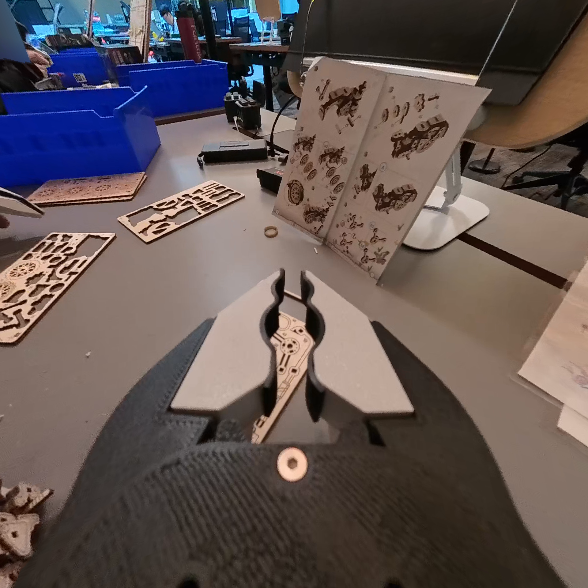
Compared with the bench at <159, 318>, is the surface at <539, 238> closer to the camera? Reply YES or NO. NO.
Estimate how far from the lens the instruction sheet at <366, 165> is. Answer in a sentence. The camera sees the instruction sheet at <366, 165> at a depth of 24.3 cm.
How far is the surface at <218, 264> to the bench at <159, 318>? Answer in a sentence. From the surface at <218, 264> to the bench at <159, 318> it is 8.7 cm.
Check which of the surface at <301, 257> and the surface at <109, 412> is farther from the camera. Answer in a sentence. Of the surface at <301, 257> and the surface at <109, 412>, the more distant from the viewpoint is the surface at <301, 257>.
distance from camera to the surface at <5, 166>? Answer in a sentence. The surface at <5, 166> appears at a camera distance of 41.0 cm.
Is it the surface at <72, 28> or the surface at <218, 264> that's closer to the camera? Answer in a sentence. Looking at the surface at <72, 28> and the surface at <218, 264>, the camera sits closer to the surface at <218, 264>.
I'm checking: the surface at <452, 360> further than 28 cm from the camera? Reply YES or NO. NO.
